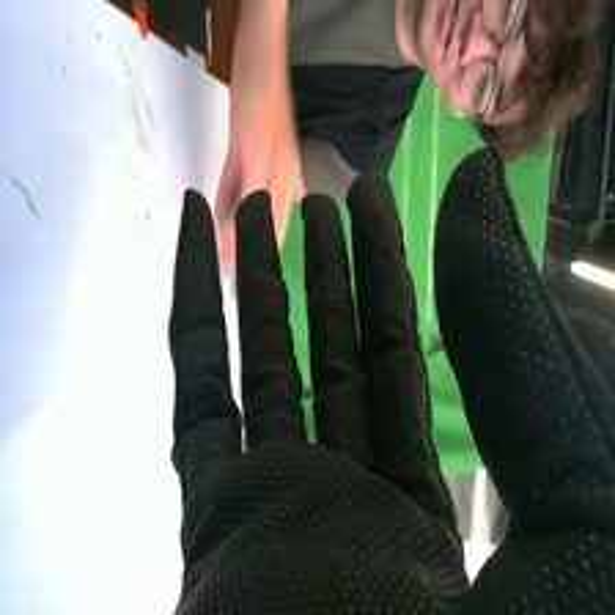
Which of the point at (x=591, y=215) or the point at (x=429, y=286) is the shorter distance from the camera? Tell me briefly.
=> The point at (x=429, y=286), it seems.
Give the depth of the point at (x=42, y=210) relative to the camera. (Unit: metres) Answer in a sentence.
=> It's about 0.168 meters away.
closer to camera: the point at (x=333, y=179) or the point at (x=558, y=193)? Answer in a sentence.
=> The closer one is the point at (x=333, y=179).
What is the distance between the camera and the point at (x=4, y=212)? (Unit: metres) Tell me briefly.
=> About 0.150 meters from the camera.
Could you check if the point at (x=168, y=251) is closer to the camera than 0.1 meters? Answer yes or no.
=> no
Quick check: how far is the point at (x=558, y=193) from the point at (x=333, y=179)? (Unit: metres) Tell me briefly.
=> 2.504 meters or so.
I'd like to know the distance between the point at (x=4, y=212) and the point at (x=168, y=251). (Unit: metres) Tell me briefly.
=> Close to 0.138 meters.
